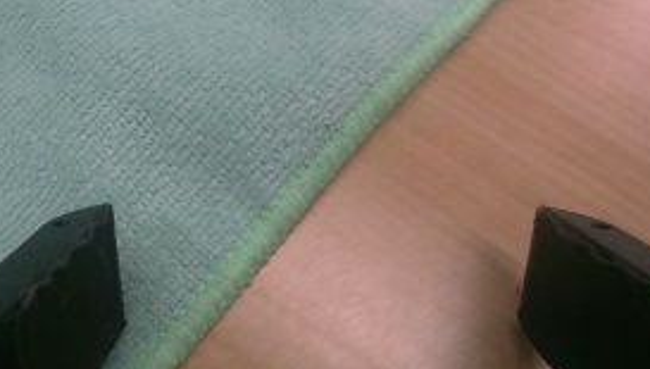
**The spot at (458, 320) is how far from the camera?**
4.1 inches.

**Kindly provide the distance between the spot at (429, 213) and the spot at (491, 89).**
1.5 inches.

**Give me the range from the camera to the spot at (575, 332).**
3.1 inches.

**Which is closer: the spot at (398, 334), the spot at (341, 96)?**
The spot at (398, 334).

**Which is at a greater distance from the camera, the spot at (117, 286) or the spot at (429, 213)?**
The spot at (429, 213).

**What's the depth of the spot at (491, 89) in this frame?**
5.1 inches.

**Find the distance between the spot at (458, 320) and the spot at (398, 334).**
0.5 inches.

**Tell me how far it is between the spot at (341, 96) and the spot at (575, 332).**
2.8 inches.

